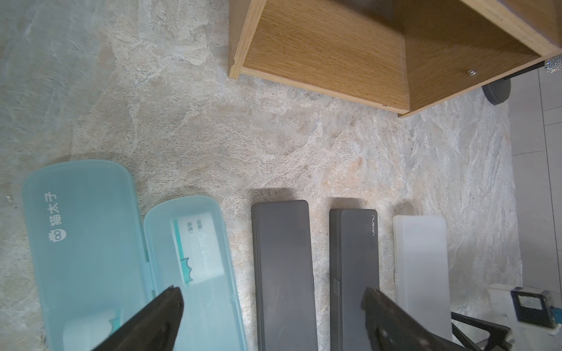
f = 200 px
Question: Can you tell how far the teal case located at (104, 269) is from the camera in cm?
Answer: 16.8

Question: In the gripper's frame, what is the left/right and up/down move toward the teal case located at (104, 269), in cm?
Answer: 14.5 left and 5.0 down

